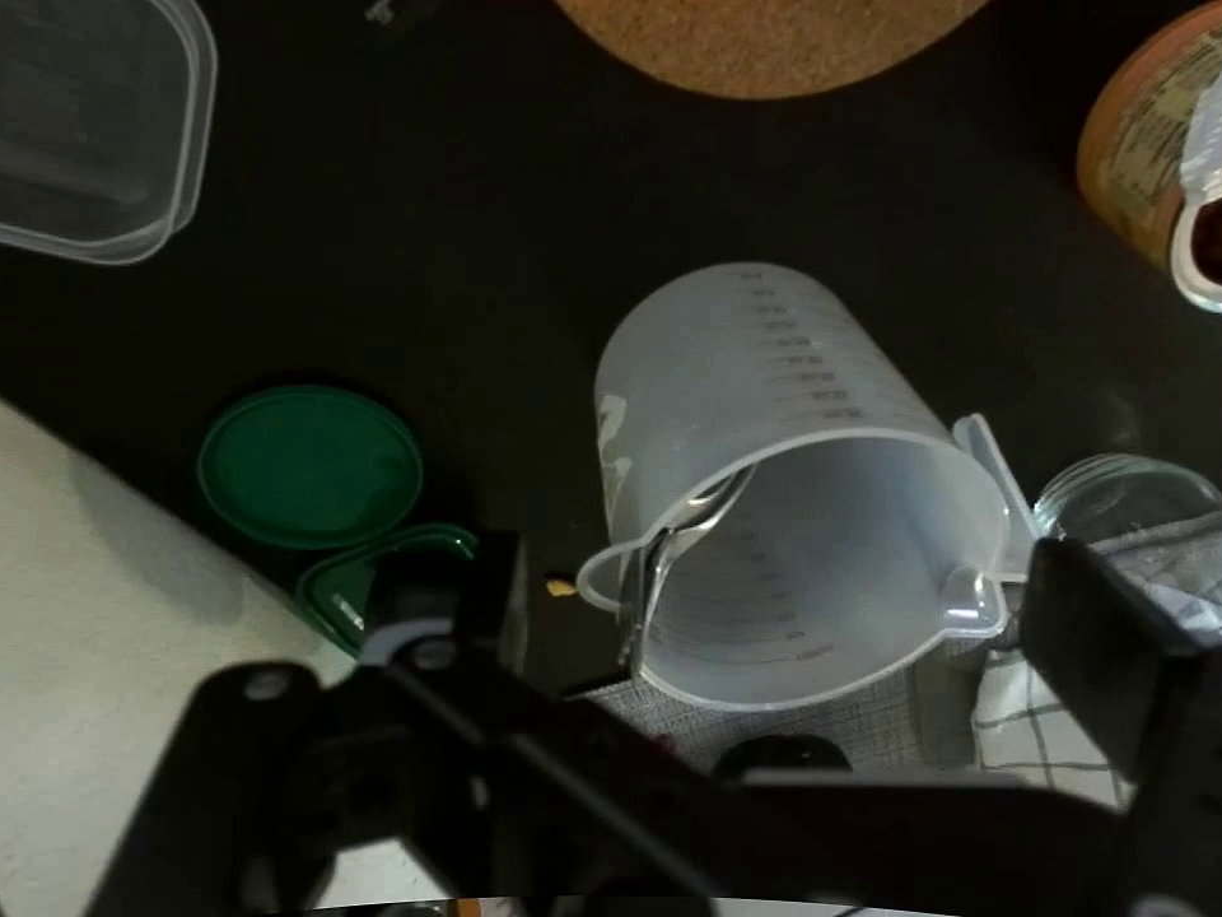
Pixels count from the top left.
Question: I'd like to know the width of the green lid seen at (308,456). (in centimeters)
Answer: Best guess: 8.6 centimeters.

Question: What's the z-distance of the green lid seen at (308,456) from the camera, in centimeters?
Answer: I'd estimate 37.1 centimeters.

